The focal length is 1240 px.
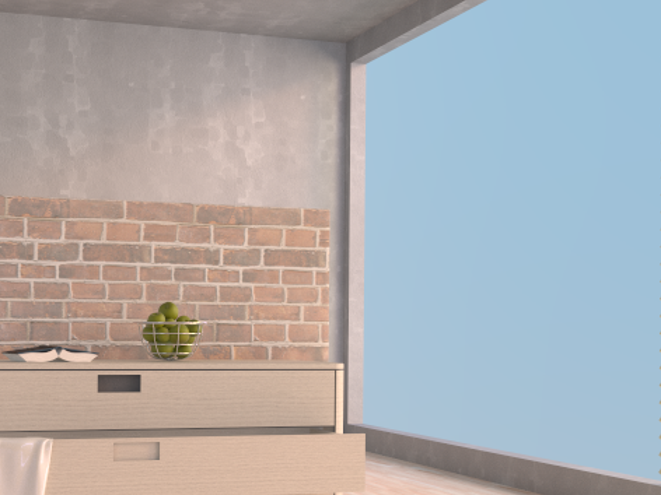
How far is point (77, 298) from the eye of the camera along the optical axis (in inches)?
134

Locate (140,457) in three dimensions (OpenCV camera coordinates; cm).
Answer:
(-43, 48, 278)

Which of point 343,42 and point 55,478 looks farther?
point 343,42

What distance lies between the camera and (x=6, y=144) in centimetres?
695

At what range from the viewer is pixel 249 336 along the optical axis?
3.58 metres

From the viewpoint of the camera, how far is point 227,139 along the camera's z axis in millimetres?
7408

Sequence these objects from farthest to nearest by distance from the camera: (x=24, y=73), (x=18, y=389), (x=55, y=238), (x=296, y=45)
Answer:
(x=296, y=45) > (x=24, y=73) > (x=55, y=238) > (x=18, y=389)

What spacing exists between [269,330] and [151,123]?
12.7ft

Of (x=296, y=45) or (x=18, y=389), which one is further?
(x=296, y=45)

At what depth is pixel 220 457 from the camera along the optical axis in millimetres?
2840

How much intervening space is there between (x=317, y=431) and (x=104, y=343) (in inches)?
26.0

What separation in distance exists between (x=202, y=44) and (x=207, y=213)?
13.2 ft

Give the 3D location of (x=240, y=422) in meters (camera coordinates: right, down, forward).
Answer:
(-0.23, 0.44, 3.08)

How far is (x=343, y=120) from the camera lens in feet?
25.2

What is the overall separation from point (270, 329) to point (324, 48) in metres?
4.32

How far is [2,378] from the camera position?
2.88 metres

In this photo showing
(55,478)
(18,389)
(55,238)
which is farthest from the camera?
(55,238)

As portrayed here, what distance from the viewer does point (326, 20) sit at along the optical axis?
7.16m

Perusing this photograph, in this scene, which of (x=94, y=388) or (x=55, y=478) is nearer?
(x=55, y=478)

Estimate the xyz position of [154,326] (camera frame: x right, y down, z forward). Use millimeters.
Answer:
(-457, 205, 3205)

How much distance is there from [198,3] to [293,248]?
3.48 metres

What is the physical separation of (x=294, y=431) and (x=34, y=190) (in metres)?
4.11

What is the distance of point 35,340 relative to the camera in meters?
3.36
